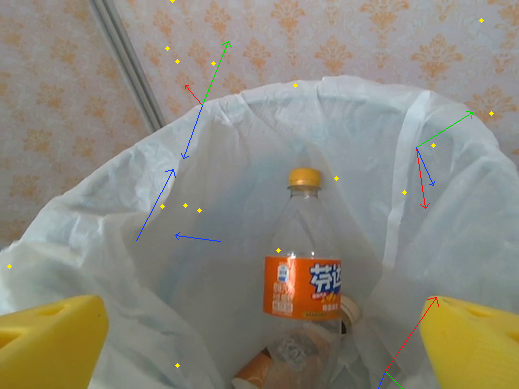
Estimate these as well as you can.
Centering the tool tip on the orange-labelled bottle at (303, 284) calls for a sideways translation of three centimetres to the right.
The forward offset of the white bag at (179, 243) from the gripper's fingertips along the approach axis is seventeen centimetres.
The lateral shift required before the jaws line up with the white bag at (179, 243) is eight centimetres to the left.
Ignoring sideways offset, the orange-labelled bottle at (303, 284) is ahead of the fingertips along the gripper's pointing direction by thirteen centimetres.
